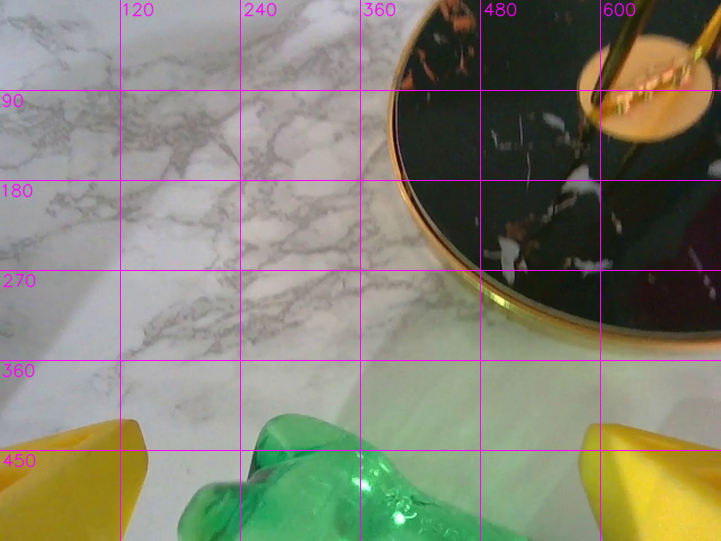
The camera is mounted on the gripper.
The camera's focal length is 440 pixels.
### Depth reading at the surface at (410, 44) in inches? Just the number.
6.2

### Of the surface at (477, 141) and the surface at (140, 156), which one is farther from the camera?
surface at (140, 156)

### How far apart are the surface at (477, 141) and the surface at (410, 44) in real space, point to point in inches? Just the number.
1.8

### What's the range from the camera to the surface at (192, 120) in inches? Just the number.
7.9

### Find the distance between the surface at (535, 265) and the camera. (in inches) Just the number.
4.9

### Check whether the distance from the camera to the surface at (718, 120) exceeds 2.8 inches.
yes

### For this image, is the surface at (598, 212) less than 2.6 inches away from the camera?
no

